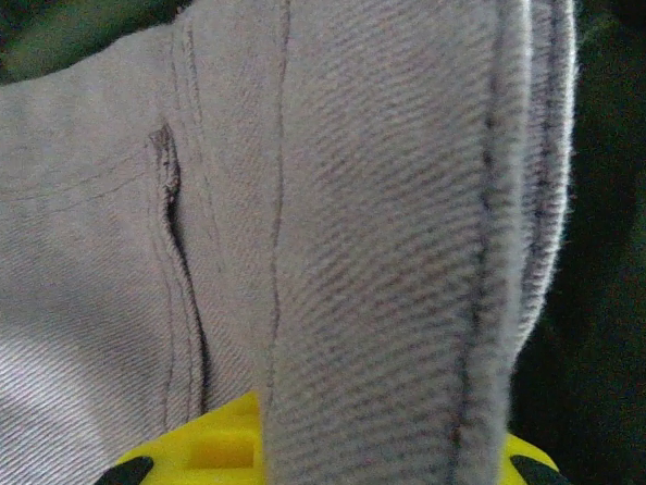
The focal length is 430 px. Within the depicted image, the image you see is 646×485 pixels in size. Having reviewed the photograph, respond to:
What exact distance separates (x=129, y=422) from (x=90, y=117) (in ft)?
0.36

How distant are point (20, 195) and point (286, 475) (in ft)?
0.54

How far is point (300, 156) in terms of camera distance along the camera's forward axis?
2.48 inches

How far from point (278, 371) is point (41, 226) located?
0.463 ft

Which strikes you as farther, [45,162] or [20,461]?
[45,162]

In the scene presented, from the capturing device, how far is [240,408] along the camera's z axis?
0.08 m

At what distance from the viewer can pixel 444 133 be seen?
0.05 metres

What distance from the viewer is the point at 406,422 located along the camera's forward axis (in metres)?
0.05

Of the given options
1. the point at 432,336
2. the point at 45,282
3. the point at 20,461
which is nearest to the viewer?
the point at 432,336

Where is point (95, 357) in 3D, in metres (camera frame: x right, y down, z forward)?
(-0.075, 0.038, 0.138)

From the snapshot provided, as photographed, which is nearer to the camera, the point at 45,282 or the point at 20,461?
the point at 20,461

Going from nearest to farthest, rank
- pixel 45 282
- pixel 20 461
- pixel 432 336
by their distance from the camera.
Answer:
pixel 432 336, pixel 20 461, pixel 45 282

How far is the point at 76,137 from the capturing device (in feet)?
0.53

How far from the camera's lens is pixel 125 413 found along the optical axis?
0.430 feet

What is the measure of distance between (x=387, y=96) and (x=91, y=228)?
133mm

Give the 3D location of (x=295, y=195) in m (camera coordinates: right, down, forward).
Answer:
(-0.004, -0.007, 0.063)

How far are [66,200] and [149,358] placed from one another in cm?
7.0

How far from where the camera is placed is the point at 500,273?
0.05 meters

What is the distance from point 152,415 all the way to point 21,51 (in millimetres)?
197

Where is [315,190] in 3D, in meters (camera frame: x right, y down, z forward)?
(-0.001, -0.007, 0.061)

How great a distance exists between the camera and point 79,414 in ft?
0.44

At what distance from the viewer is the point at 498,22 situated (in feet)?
0.17

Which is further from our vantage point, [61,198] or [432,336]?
[61,198]
